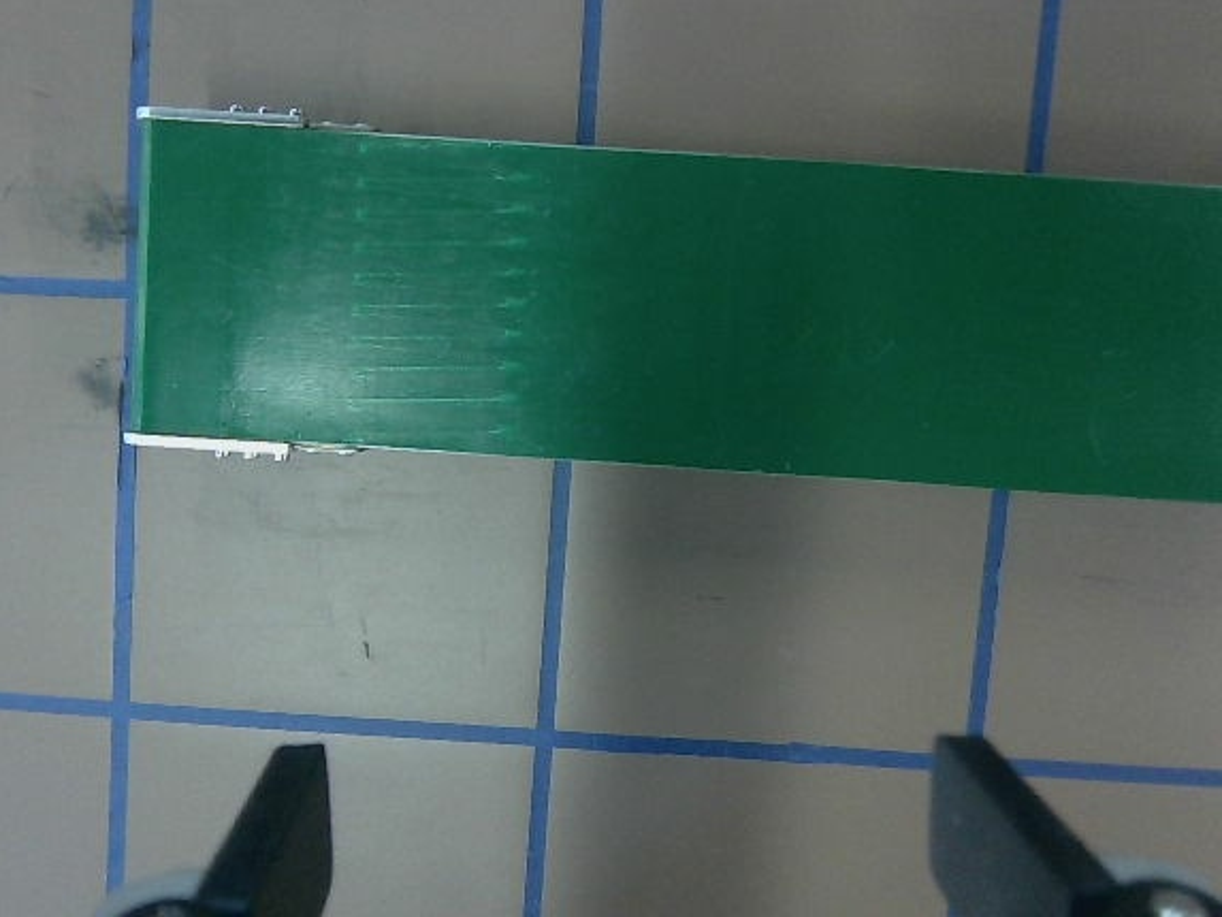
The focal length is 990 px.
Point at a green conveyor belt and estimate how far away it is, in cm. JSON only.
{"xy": [698, 310], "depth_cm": 46.7}
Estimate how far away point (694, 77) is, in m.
0.528
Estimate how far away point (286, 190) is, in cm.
46.7
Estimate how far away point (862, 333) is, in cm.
46.7
